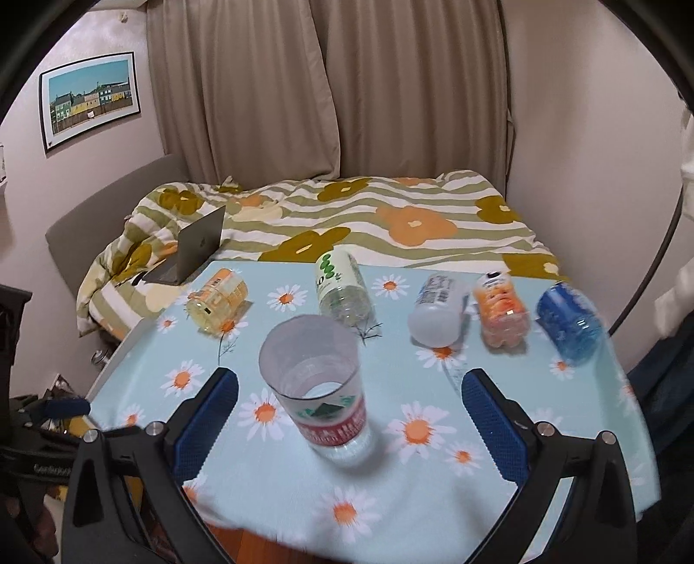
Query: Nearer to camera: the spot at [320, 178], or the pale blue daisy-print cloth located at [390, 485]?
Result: The pale blue daisy-print cloth located at [390, 485]
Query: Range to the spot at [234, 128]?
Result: About 1.351 m
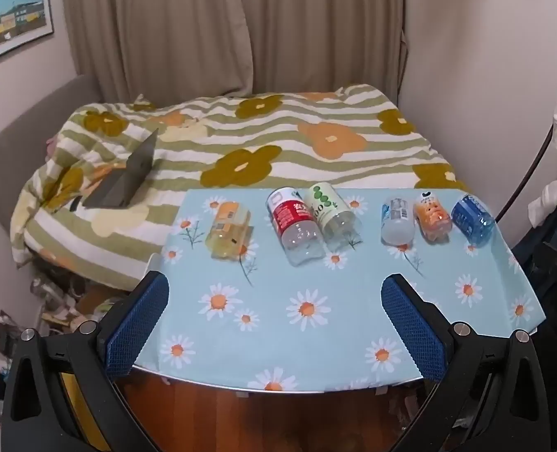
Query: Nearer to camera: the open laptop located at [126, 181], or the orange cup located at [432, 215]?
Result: The orange cup
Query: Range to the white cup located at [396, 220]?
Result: About 0.394 m
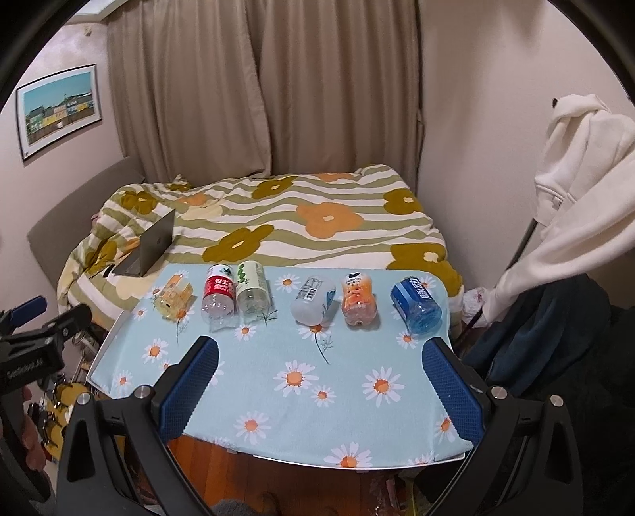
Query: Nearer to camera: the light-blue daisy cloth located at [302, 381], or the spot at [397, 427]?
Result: The spot at [397, 427]
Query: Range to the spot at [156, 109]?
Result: About 1.171 m
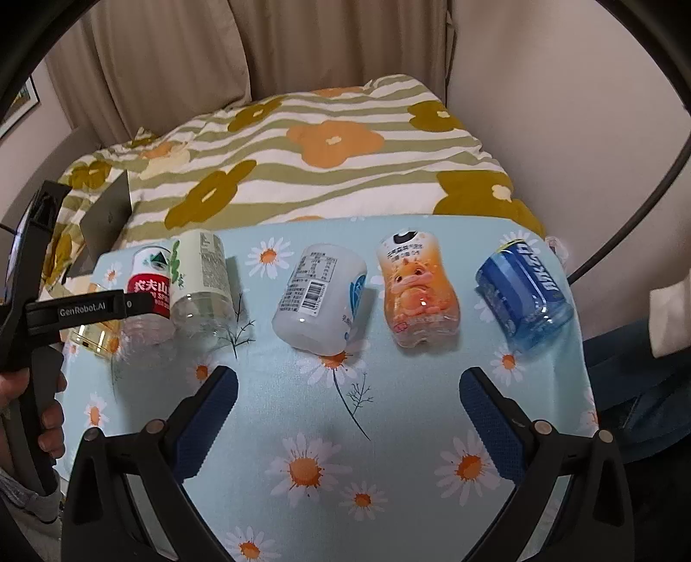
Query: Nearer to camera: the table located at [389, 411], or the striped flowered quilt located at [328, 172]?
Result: The table
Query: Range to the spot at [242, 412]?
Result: About 0.206 m
